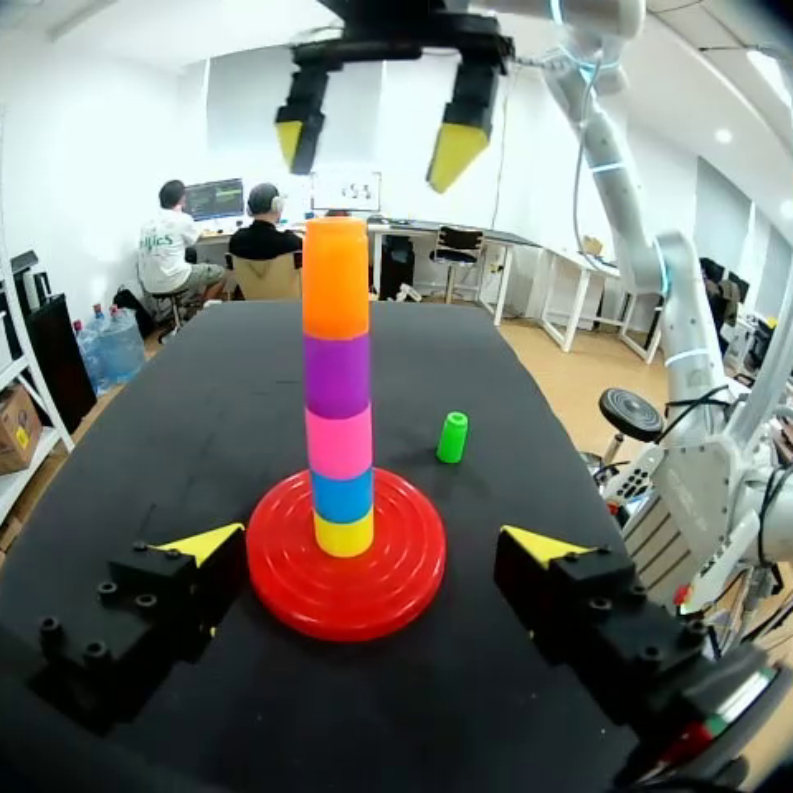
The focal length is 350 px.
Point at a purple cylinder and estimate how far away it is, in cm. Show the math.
Location: (334, 364)
Opposite edges: (304, 376), (369, 376)
Size in the image = 369 - 304 = 65 px
Actual size ≈ 3.4 cm
Distance = focal length * actual size / size in the image = 350 * 3.4 / 65 = 18.3 cm
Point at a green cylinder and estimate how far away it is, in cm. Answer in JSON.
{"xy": [456, 425], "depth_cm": 35.0}
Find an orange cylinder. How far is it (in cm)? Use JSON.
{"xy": [334, 276], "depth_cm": 15.4}
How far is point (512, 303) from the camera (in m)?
3.118
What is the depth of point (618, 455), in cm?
144.9
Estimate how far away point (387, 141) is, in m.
2.486
